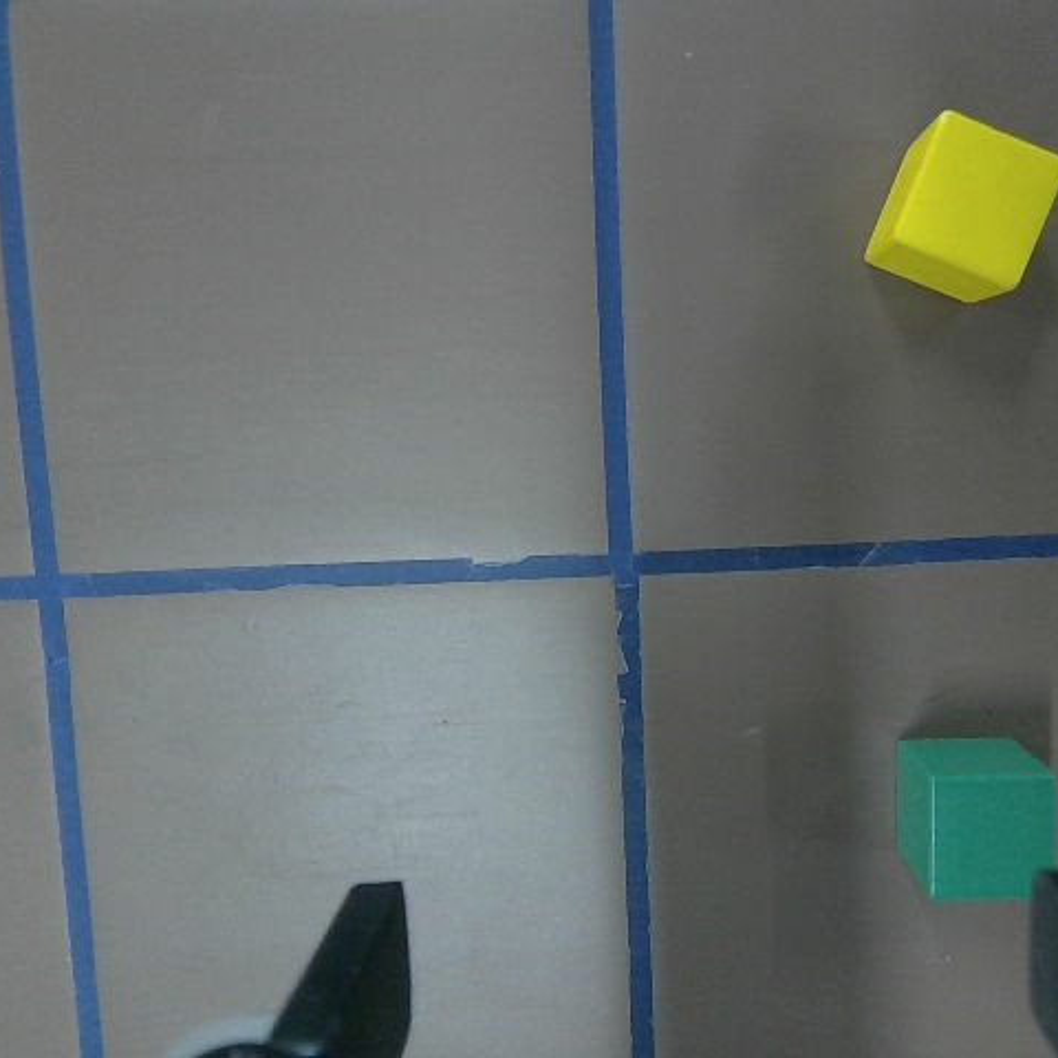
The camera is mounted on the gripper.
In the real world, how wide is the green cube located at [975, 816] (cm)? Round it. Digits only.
6

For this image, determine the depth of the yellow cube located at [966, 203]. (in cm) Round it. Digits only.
36

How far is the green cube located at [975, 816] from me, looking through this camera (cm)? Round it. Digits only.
39

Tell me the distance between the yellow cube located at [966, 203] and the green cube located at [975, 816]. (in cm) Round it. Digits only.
23

